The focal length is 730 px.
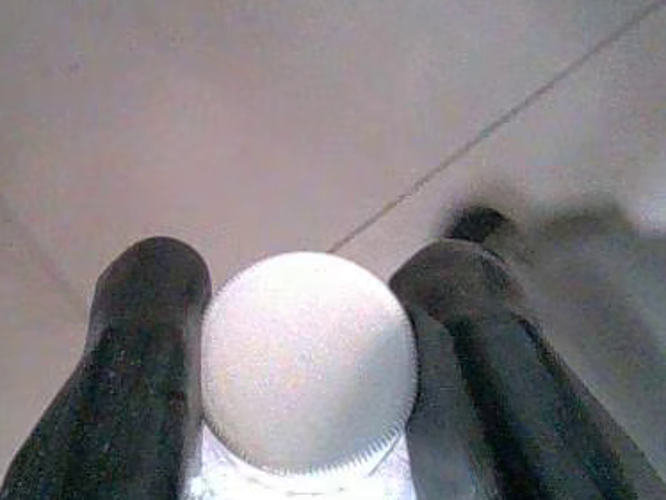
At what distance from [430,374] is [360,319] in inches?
0.43

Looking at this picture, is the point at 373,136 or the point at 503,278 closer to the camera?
the point at 503,278

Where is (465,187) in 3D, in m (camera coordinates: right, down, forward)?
(0.109, -0.052, 0.623)

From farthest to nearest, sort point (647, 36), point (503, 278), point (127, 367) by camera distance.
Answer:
point (647, 36) > point (503, 278) > point (127, 367)

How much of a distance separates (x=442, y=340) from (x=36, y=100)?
64.2cm

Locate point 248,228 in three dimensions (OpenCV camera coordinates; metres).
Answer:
(-0.076, -0.019, 0.641)

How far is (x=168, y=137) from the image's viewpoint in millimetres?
636

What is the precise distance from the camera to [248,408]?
8.4cm

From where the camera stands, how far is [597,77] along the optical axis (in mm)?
606

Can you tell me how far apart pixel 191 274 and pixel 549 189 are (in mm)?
565

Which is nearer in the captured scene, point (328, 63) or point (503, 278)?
point (503, 278)

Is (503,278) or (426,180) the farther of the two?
(426,180)

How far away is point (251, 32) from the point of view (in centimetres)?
61.4

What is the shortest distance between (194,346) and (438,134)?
1.815 feet

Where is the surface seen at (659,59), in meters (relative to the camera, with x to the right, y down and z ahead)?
(0.255, -0.150, 0.603)

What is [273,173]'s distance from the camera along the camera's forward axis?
63.1cm

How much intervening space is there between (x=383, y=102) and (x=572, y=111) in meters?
0.150

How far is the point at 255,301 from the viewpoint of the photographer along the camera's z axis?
0.297 feet

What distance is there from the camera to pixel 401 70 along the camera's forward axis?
610mm

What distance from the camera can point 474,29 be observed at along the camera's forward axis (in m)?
0.603

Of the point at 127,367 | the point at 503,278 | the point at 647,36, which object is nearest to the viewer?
the point at 127,367

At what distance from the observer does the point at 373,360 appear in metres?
0.088

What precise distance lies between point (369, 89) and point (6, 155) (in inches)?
13.47
